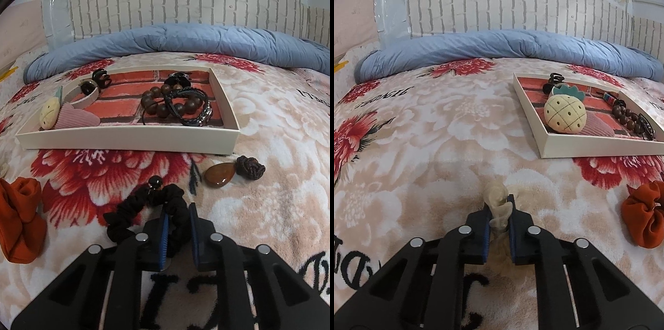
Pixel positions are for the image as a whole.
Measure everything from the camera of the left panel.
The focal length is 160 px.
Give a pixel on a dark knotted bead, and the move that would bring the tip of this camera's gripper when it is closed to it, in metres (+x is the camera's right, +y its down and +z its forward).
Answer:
(249,165), offset (0.069, -0.038, 0.006)

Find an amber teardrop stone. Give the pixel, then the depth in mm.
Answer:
(219, 174), 143 mm

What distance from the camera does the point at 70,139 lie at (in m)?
0.163

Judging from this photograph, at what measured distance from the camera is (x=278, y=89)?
0.283 meters

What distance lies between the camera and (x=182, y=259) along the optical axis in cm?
9.9

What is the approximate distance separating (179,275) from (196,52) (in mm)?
753

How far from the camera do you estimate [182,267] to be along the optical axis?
0.312ft

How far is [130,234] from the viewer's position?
0.101 meters

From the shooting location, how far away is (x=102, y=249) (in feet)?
0.215

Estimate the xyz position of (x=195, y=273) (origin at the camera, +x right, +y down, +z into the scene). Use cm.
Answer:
(2.0, 7.7, 9.1)

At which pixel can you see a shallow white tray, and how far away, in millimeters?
(127, 142), 161 millimeters

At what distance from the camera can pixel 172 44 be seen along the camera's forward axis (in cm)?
53.5

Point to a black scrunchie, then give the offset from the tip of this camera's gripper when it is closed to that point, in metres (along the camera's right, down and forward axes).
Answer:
(147, 213), offset (-0.027, 0.002, -0.003)

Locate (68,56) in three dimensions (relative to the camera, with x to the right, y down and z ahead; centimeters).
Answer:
(-53.6, -58.2, 57.0)

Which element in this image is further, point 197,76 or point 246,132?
point 197,76

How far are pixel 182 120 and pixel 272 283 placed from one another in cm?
17.7

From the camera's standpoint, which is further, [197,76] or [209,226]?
[197,76]

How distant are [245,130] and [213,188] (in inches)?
4.05

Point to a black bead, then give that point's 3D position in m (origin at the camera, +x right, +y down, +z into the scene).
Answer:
[155,181], at (-0.008, 0.014, 0.130)

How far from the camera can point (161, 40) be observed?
0.527m

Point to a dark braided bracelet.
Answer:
[192, 109]

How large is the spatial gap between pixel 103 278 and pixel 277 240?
0.129m

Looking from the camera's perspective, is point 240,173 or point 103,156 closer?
point 240,173
